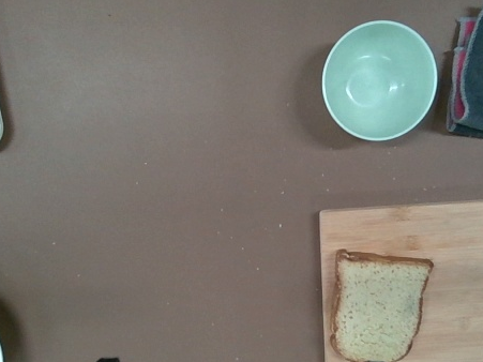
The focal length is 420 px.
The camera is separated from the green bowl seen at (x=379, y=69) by 460 mm.
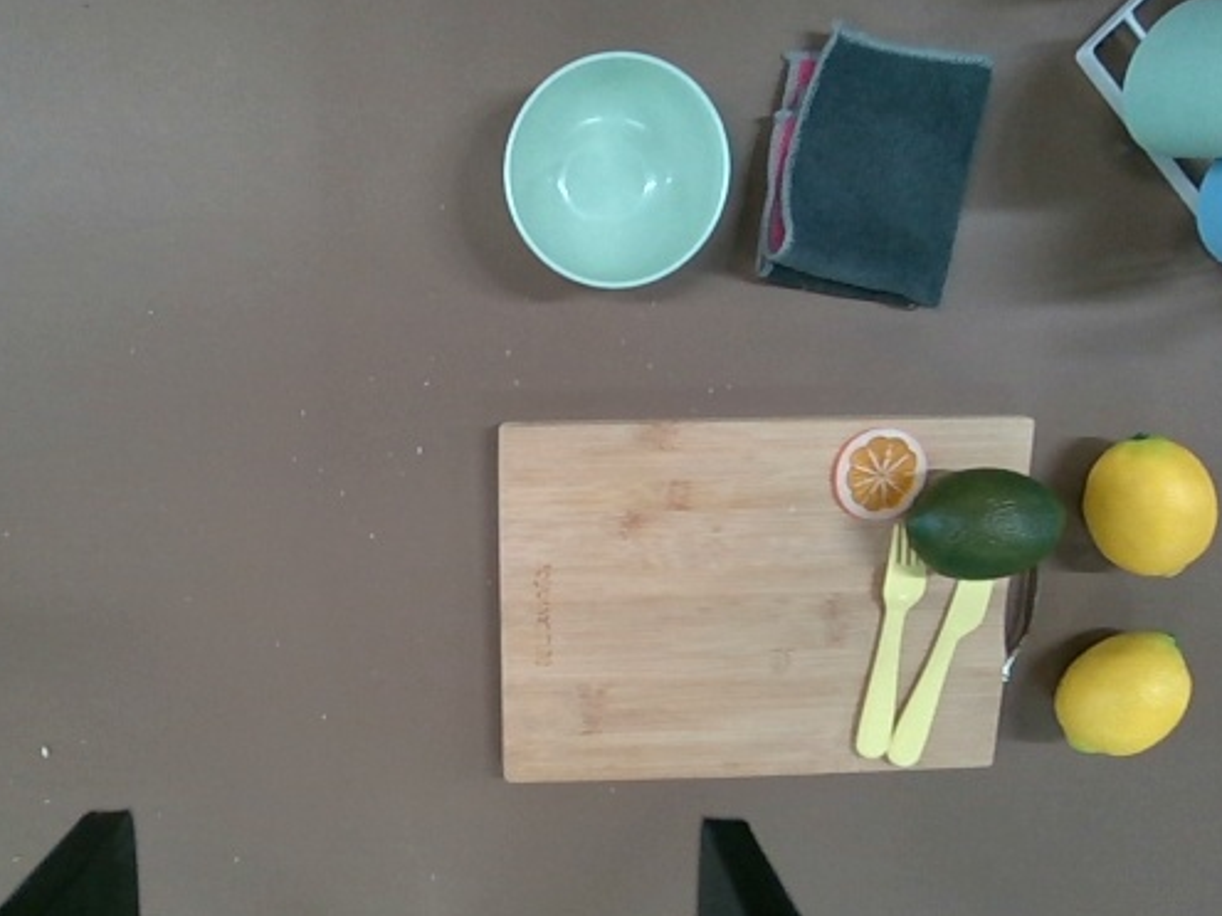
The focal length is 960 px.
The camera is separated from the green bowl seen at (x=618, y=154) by 537 mm.
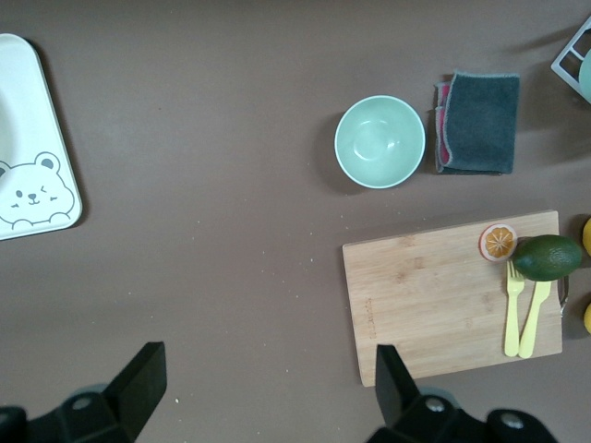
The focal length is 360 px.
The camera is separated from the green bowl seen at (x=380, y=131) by 501 mm.
